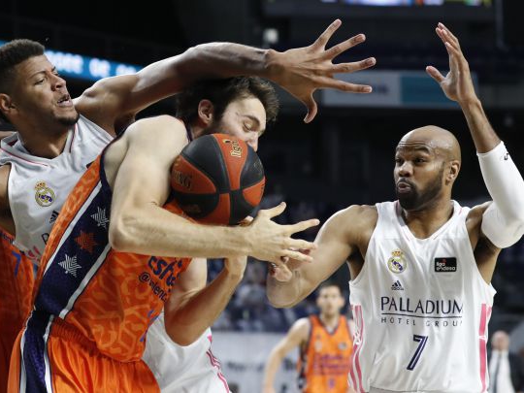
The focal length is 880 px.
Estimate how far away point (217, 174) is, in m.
2.797
